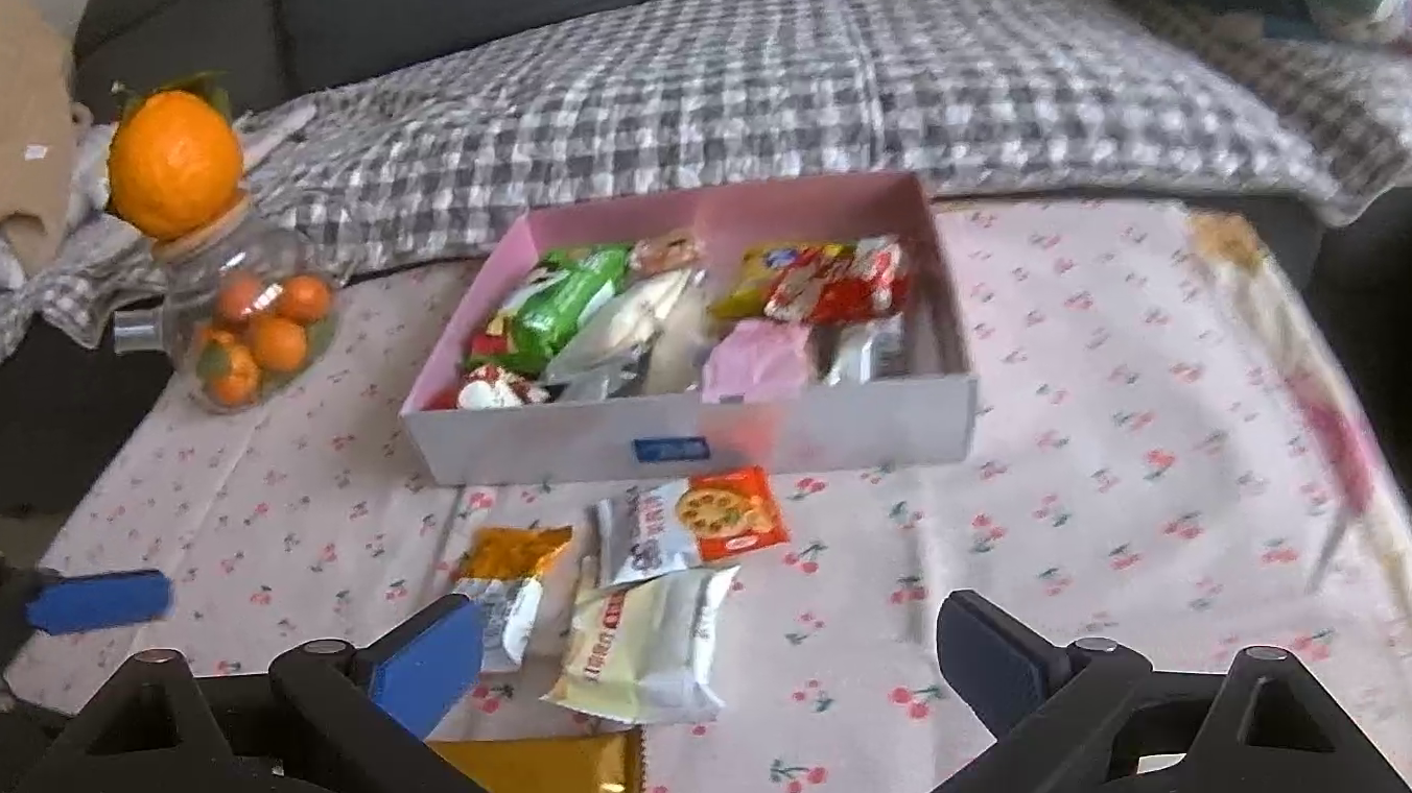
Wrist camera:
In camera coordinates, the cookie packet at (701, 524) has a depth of 29.7 cm.
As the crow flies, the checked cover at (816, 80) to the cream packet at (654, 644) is 40.0 cm.
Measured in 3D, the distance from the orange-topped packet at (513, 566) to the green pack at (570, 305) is 14.7 cm.
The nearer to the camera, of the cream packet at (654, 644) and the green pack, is the cream packet.
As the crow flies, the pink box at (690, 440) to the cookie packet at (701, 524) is 4.0 cm.
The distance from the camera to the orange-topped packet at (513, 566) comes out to 30.1 cm.
